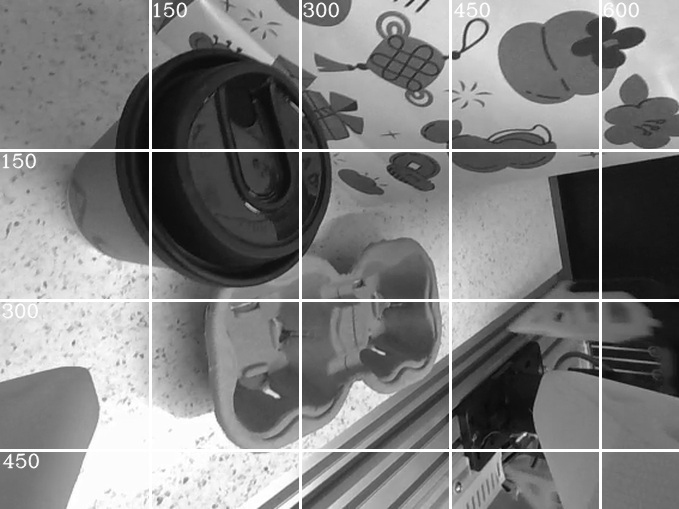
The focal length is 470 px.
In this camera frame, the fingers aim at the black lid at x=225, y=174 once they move up.
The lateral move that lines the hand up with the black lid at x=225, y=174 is 3.0 centimetres left.
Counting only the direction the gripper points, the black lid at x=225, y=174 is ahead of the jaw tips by 7.7 centimetres.
